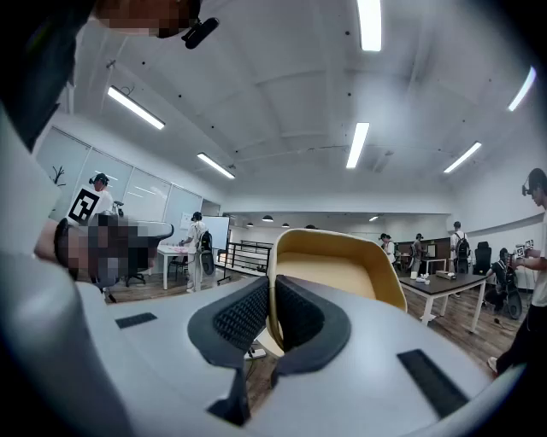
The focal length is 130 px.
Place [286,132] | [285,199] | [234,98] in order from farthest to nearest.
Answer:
1. [285,199]
2. [286,132]
3. [234,98]

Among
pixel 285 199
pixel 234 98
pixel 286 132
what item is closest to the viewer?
pixel 234 98

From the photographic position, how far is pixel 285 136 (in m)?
3.023

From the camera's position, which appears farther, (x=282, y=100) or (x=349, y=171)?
(x=349, y=171)

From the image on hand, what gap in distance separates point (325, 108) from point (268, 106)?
1157mm

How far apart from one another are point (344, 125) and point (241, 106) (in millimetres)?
2286

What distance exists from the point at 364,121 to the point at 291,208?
3040 millimetres

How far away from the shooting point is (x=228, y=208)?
4955 mm

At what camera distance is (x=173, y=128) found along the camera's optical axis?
8.170 ft

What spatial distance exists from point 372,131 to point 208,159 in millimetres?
3872

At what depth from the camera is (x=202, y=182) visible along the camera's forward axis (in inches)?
164.62

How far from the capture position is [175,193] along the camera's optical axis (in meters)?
3.249

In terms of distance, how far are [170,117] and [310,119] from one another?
3.299m

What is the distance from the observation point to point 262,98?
6.705 feet

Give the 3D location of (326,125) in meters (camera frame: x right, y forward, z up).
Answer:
(1.204, 2.471, 2.055)

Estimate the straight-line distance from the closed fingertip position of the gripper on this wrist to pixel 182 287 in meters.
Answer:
3.323

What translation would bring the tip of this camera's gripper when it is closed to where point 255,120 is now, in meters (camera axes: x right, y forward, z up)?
(-0.410, 2.521, 2.275)

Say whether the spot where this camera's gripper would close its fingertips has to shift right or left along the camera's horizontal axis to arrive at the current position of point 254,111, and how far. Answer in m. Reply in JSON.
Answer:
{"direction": "left", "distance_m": 0.420}

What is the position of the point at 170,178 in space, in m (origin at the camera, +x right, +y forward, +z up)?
(-2.988, 3.098, 1.062)

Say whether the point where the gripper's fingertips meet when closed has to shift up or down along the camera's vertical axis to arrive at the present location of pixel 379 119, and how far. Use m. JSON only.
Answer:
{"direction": "up", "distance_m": 2.032}

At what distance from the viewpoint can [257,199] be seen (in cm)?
457.6

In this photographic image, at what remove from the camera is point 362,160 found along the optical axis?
3.103 meters

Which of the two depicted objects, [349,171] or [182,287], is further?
[349,171]

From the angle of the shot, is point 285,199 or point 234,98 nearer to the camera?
point 234,98

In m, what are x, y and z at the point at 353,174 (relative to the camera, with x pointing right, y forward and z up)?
(2.506, 3.614, 1.291)

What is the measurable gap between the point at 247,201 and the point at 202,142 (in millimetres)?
2480

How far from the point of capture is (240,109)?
2315 mm
